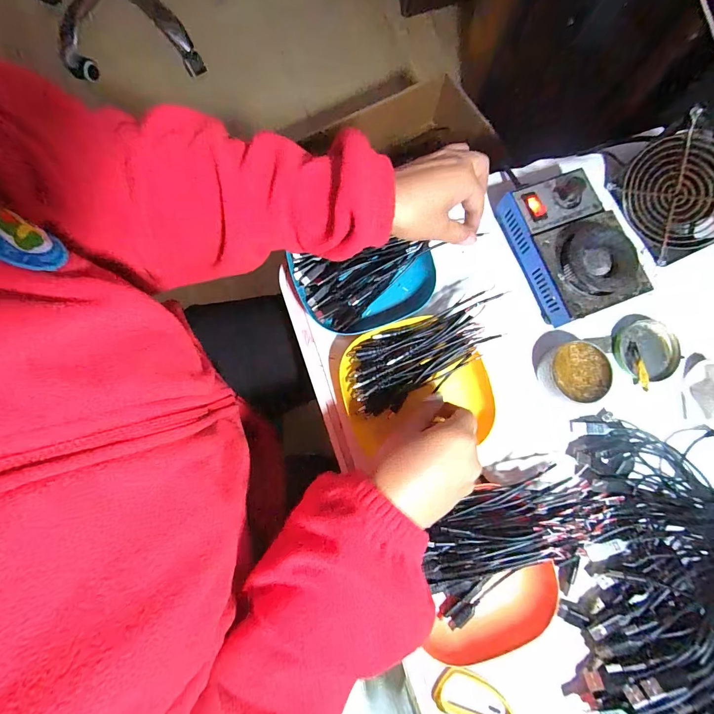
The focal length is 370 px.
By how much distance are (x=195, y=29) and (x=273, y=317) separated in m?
1.15

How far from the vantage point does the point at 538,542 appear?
324 mm

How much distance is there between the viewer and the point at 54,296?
19.0cm

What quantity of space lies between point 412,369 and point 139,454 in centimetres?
23.6

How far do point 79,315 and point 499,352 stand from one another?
0.36 m

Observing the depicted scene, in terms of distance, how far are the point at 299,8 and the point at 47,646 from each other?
1506 mm

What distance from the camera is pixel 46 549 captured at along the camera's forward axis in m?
0.17

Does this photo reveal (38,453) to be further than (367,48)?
No

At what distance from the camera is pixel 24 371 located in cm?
17.3

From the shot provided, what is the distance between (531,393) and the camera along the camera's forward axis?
0.39m

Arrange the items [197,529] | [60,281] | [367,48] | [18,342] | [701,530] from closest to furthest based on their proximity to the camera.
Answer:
[18,342] → [60,281] → [197,529] → [701,530] → [367,48]

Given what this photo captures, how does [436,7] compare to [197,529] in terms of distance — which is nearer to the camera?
[197,529]

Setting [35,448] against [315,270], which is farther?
[315,270]

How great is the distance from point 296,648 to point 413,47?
1500 millimetres

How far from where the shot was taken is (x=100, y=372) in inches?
8.21

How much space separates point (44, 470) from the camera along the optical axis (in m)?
0.18

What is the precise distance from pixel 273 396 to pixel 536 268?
1.177 feet

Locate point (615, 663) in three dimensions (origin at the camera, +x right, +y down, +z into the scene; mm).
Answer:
(223, 264, 318)

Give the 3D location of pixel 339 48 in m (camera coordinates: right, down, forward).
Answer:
(-0.055, -0.990, 1.189)

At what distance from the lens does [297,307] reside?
0.40 m

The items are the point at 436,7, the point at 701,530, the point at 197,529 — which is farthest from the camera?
the point at 436,7

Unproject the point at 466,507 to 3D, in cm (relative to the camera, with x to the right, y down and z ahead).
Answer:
(10.0, 13.8, 33.9)

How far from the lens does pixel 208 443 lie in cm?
27.2
